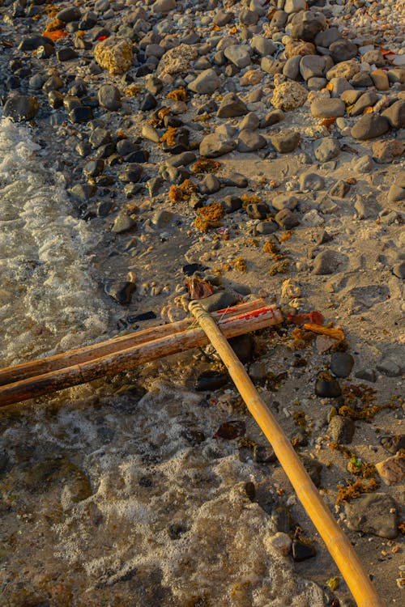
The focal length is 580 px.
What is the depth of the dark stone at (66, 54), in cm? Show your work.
Endpoints: (56, 54), (78, 54)
Physical span ≈ 32.1 cm
Span in the image = 78 - 56 = 22 px
Depth = focal length · physical span / span in the image = 580 · 32.1 / 22 = 846.3 cm
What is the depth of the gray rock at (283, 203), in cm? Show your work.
Endpoints: (271, 202), (298, 202)
Physical span ≈ 27.6 cm
Span in the image = 298 - 271 = 27 px
Depth = focal length · physical span / span in the image = 580 · 27.6 / 27 = 592.9 cm
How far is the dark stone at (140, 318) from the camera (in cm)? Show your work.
Endpoints: (127, 320), (156, 314)
Physical span ≈ 28.0 cm
Span in the image = √((156 - 127)² + (320 - 314)²) = 30 px
Depth = focal length · physical span / span in the image = 580 · 28.0 / 30 = 541.3 cm
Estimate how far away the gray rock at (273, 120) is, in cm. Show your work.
Endpoints: (259, 124), (284, 113)
Physical span ≈ 31.8 cm
Span in the image = √((284 - 259)² + (124 - 113)²) = 27 px
Depth = focal length · physical span / span in the image = 580 · 31.8 / 27 = 683.1 cm
